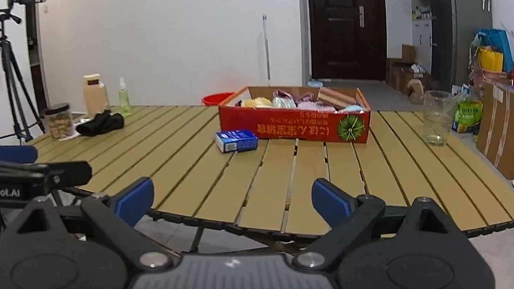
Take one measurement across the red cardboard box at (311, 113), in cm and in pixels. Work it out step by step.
Actual size ≈ 32.1 cm
Edge pixels: (219, 109), (370, 116)
Size in pixels = sqrt((370 - 219)^2 + (116 - 109)^2) = 151 px
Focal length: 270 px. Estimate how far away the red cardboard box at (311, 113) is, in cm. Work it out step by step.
Depth = focal length * actual size / size in pixels = 270 * 32.1 / 151 = 57.4 cm
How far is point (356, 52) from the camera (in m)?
3.73
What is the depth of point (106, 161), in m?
0.51
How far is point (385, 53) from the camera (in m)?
3.59
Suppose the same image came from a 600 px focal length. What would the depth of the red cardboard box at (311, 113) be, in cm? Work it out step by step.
Depth = focal length * actual size / size in pixels = 600 * 32.1 / 151 = 127.5 cm
